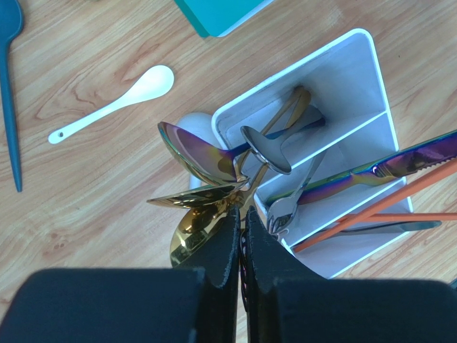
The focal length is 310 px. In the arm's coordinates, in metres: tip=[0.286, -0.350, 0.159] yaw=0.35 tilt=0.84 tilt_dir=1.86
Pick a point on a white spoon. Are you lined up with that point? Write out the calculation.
White spoon: pixel (122, 100)
Going straight down, the gripper lands at: (233, 188)
Gap right in the picture ≈ -0.102 m
Gap up in the picture ≈ 0.080 m
Picture right, in the arm's axes = (cos(yaw), sin(yaw)) = (cos(0.35), sin(0.35)) = (0.939, 0.343)
Picture up, in the arm's axes = (-sin(yaw), cos(yaw)) = (-0.343, 0.939)
Move = gap right × picture right + gap up × picture up = -0.102 × (0.939, 0.343) + 0.080 × (-0.343, 0.939) = (-0.123, 0.040) m
Target = tip + move = (0.286, -0.350) + (-0.123, 0.040) = (0.163, -0.310) m
Length of the move = √((-0.123)² + 0.040²) = 0.129 m
Lined up (within 0.02 m)? 0.129 ≥ 0.02, so no
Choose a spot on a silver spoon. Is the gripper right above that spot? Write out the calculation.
Silver spoon: pixel (267, 150)
Going straight down, the gripper lands at: (233, 188)
Gap right in the picture ≈ 0.014 m
Gap up in the picture ≈ 0.031 m
Picture right, in the arm's axes = (cos(yaw), sin(yaw)) = (cos(0.35), sin(0.35)) = (0.939, 0.343)
Picture up, in the arm's axes = (-sin(yaw), cos(yaw)) = (-0.343, 0.939)
Move = gap right × picture right + gap up × picture up = 0.014 × (0.939, 0.343) + 0.031 × (-0.343, 0.939) = (0.003, 0.034) m
Target = tip + move = (0.286, -0.350) + (0.003, 0.034) = (0.289, -0.316) m
Length of the move = √(0.003² + 0.034²) = 0.034 m
Lined up (within 0.02 m)? 0.034 ≥ 0.02, so no
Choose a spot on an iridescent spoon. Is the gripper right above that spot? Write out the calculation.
Iridescent spoon: pixel (197, 154)
Going straight down, the gripper lands at: (233, 188)
Gap right in the picture ≈ -0.022 m
Gap up in the picture ≈ 0.028 m
Picture right, in the arm's axes = (cos(yaw), sin(yaw)) = (cos(0.35), sin(0.35)) = (0.939, 0.343)
Picture up, in the arm's axes = (-sin(yaw), cos(yaw)) = (-0.343, 0.939)
Move = gap right × picture right + gap up × picture up = -0.022 × (0.939, 0.343) + 0.028 × (-0.343, 0.939) = (-0.030, 0.019) m
Target = tip + move = (0.286, -0.350) + (-0.030, 0.019) = (0.256, -0.331) m
Length of the move = √((-0.030)² + 0.019²) = 0.036 m
Lined up (within 0.02 m)? 0.036 ≥ 0.02, so no
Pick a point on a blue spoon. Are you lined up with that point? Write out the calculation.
Blue spoon: pixel (4, 85)
Going straight down, the gripper lands at: (233, 188)
Gap right in the picture ≈ -0.200 m
Gap up in the picture ≈ 0.088 m
Picture right, in the arm's axes = (cos(yaw), sin(yaw)) = (cos(0.35), sin(0.35)) = (0.939, 0.343)
Picture up, in the arm's axes = (-sin(yaw), cos(yaw)) = (-0.343, 0.939)
Move = gap right × picture right + gap up × picture up = -0.200 × (0.939, 0.343) + 0.088 × (-0.343, 0.939) = (-0.218, 0.014) m
Target = tip + move = (0.286, -0.350) + (-0.218, 0.014) = (0.068, -0.336) m
Length of the move = √((-0.218)² + 0.014²) = 0.218 m
Lined up (within 0.02 m)? 0.218 ≥ 0.02, so no
